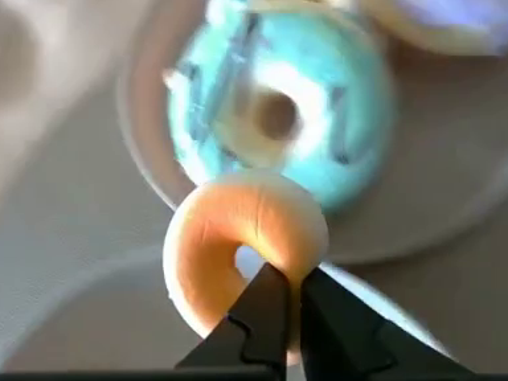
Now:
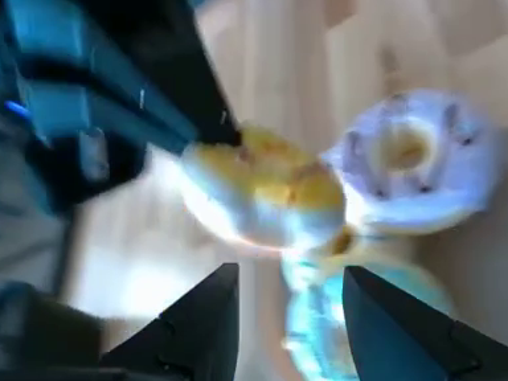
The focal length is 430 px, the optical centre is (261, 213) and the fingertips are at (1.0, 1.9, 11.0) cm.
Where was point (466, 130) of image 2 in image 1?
out of view
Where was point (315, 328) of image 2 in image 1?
[221, 70]
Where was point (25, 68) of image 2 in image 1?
out of view
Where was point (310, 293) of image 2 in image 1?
[242, 21]
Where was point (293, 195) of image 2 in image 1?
out of view
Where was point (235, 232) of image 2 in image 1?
out of view
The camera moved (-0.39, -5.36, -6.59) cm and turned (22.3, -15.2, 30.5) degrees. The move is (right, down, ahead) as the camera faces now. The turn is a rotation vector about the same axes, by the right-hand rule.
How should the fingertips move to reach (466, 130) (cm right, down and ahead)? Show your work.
In image 1: out of view, so can't triangulate
Depth: about 21.2 cm
Right of the camera = (x - centre x) * depth / focal length = (466 - 261) * 21.2 / 430 = 10.1 cm
Down from the camera = (y - centre y) * depth / focal length = (130 - 213) * 21.2 / 430 = -4.1 cm
From the fingertips = (right, down, depth) - fingertips = (10.1, -4.1, 21.2) - (1.0, 1.9, 11.0) = (9.1, -6.0, 10.2) cm
Between the fingers? no
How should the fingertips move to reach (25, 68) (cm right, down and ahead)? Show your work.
In image 1: out of view, so can't triangulate
Depth: about 14.7 cm
Right of the camera = (x - centre x) * depth / focal length = (25 - 261) * 14.7 / 430 = -8.1 cm
Down from the camera = (y - centre y) * depth / focal length = (68 - 213) * 14.7 / 430 = -5.0 cm
From the fingertips = (right, down, depth) - fingertips = (-8.1, -5.0, 14.7) - (1.0, 1.9, 11.0) = (-9.1, -6.9, 3.7) cm
Between the fingers? no
